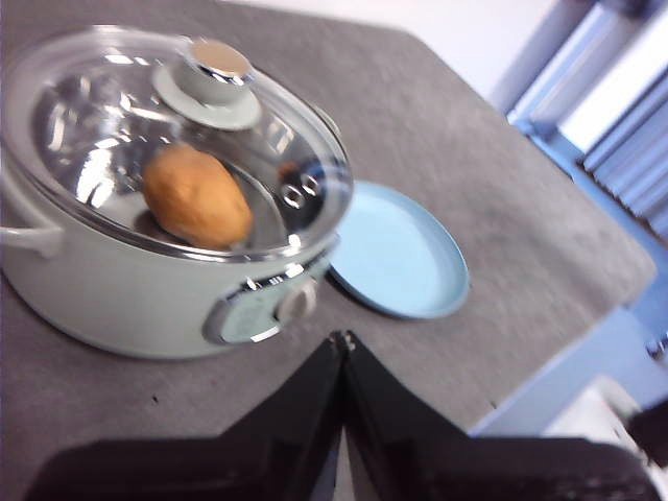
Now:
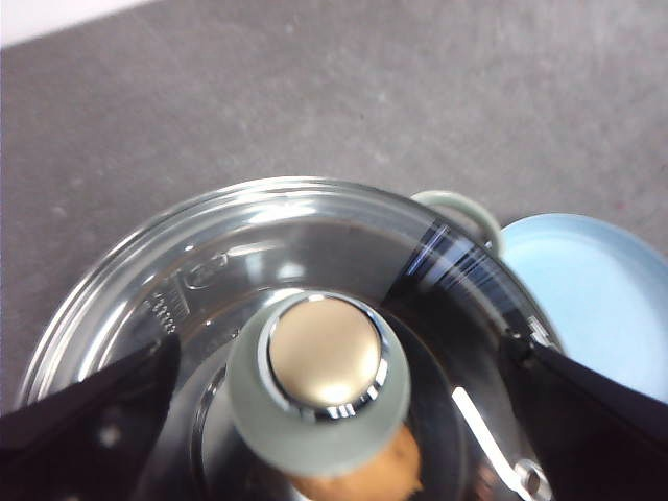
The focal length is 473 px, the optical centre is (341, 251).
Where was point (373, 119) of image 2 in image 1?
hidden
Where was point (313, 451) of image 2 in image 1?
[193, 111]
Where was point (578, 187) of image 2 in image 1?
[409, 191]
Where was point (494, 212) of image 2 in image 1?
hidden
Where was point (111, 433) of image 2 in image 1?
on the gripper
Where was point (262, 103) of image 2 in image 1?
hidden
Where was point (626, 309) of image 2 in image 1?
[419, 257]
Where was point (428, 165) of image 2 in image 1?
hidden
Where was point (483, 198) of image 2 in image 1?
hidden
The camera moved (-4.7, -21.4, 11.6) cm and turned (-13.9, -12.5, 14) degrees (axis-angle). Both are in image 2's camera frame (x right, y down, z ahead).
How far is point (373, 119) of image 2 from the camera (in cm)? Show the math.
In image 1: hidden, so can't triangulate
Depth ~ 50.2 cm
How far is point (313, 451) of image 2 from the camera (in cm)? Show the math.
In image 1: (193, 111)
Lens distortion: small
Without the rotation = (193, 111) rotated by (13.9, 12.5, -14) degrees = (247, 17)
Disparity in y = 17 - 451 = -434 px
Pixels from centre = 17 - 251 = -234 px
Depth = (focal length * move down - pixels from centre * move ahead) / disparity = (473 * (-21.4) - (-234) * 11.6) / (-434) = (-10122.2 - (-2714.4)) / (-434) = -7407.8 / (-434) = 17.1 cm
